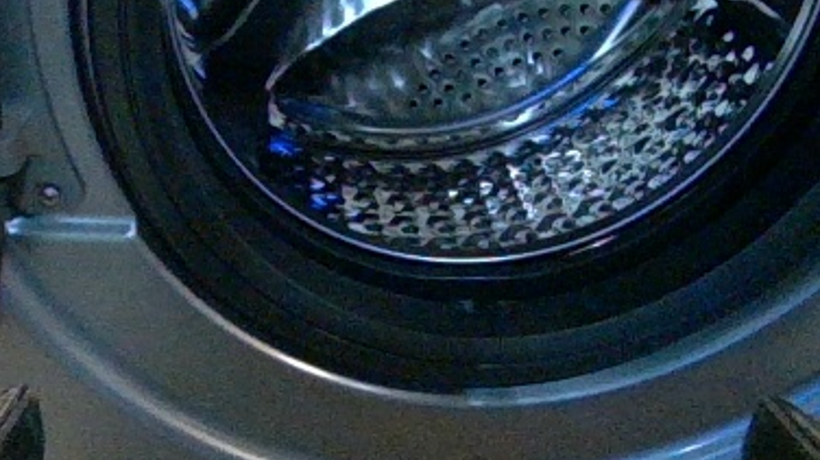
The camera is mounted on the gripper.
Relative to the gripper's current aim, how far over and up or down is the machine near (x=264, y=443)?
3.1 centimeters left, 24.9 centimeters down
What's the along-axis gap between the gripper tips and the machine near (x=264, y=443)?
approx. 27.1 centimeters
